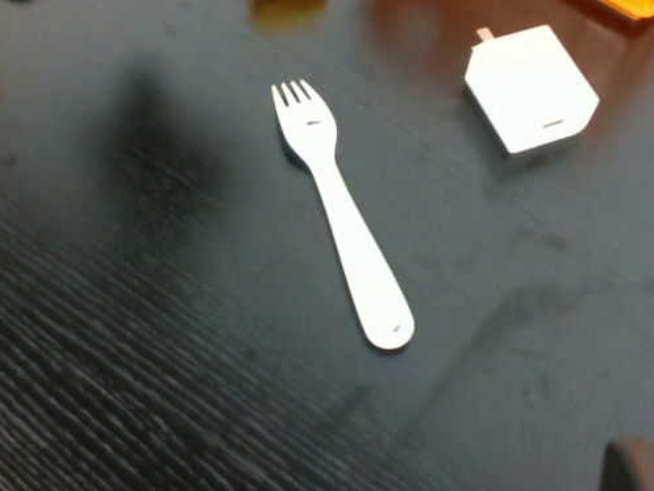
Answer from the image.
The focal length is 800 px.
How much farther away does the surface at (141, 75) sit than the surface at (566, 475)? Reply in plain English. 86 mm, approximately.
distance from camera to the surface at (216, 413)? Reply in plain English. 330 mm.
The surface at (608, 70) or the surface at (541, 452): which one is farther away from the camera? Reply in plain English. I'd go with the surface at (608, 70).
Depth estimate for the surface at (488, 471), please. Reply in plain English. Its depth is about 326 mm.
